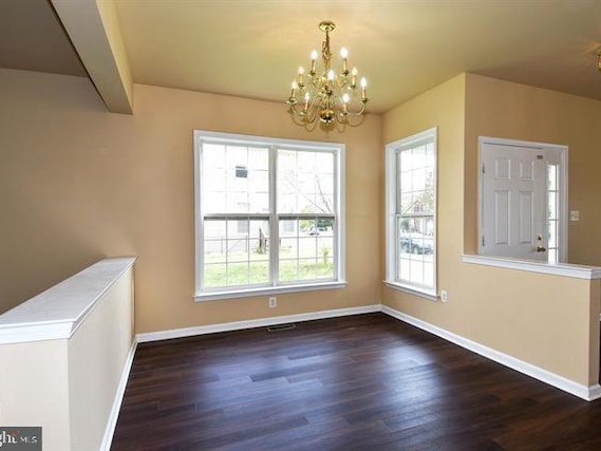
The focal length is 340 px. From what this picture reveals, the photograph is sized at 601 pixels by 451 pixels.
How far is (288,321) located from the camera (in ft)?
13.6

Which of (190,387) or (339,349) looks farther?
(339,349)

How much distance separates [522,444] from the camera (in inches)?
75.9

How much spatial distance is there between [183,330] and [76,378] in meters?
2.43

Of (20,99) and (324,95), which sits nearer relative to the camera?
(324,95)

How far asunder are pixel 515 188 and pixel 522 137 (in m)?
0.55

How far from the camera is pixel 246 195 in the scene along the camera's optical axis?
13.1 feet

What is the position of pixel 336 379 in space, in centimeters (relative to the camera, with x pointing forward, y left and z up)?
(271, -29, -124)

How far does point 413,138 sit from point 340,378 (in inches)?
111

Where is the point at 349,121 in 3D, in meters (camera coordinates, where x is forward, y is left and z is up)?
(4.39, -0.64, 1.35)

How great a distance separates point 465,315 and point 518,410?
1.15 metres

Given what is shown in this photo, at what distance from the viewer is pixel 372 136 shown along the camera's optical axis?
14.9 feet

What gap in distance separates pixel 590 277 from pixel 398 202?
2315 mm

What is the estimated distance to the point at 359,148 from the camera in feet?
14.7

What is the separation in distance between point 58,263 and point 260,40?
2.80 meters

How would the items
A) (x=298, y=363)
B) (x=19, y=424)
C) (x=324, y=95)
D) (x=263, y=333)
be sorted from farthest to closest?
(x=263, y=333)
(x=298, y=363)
(x=324, y=95)
(x=19, y=424)

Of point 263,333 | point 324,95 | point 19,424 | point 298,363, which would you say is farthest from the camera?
point 263,333

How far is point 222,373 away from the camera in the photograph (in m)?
2.85

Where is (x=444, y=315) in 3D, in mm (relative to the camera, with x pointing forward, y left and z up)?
(3602, -1548, -967)

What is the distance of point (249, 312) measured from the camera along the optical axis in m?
3.98

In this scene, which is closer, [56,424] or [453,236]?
[56,424]

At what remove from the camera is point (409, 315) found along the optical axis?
4.11m

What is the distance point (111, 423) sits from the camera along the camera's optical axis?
6.86ft
